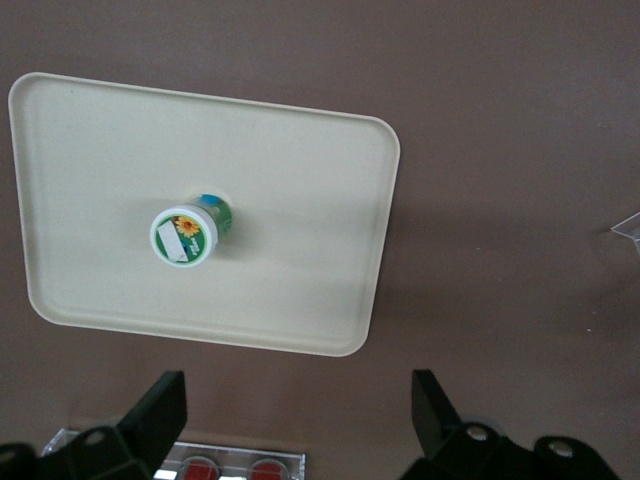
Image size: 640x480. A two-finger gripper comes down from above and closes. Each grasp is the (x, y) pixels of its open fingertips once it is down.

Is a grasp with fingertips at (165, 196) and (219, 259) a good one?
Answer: Yes

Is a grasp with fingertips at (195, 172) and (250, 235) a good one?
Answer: No

